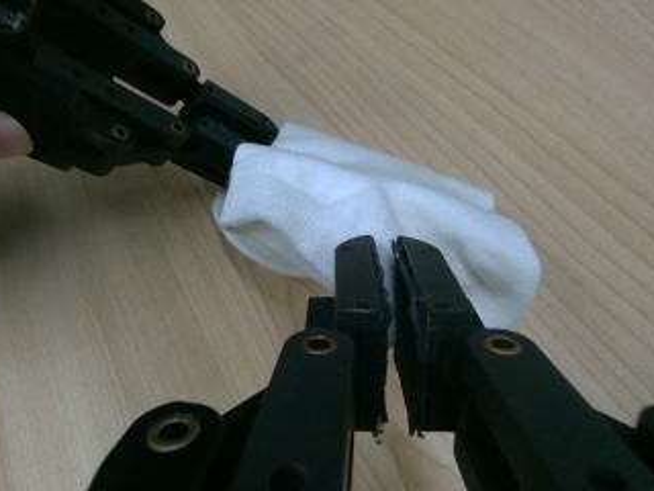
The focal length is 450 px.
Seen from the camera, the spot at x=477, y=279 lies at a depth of 116 millimetres.
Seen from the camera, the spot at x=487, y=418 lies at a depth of 60 millimetres.
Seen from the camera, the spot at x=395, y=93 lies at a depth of 219 millimetres.
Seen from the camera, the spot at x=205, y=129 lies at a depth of 168 millimetres.
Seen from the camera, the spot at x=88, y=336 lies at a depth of 179 millimetres.
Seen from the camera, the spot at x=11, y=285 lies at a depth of 199 millimetres.
